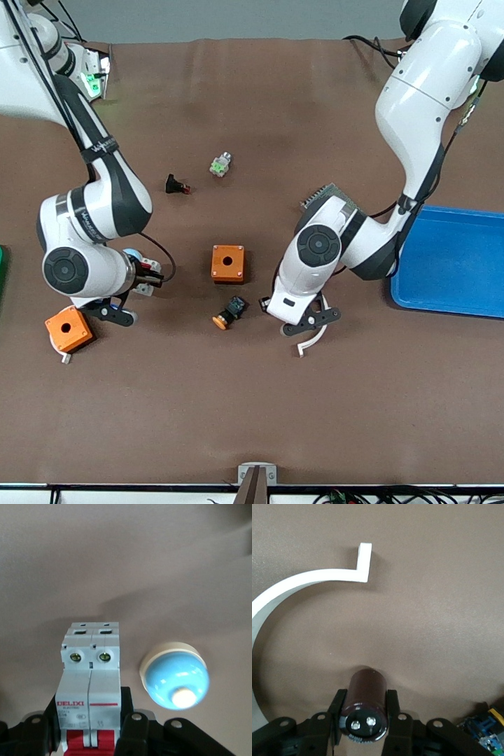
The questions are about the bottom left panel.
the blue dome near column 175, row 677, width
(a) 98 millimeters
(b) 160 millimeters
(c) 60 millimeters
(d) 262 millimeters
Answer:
(c) 60 millimeters
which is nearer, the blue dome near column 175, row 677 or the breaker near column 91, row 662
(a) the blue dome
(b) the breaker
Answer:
(b) the breaker
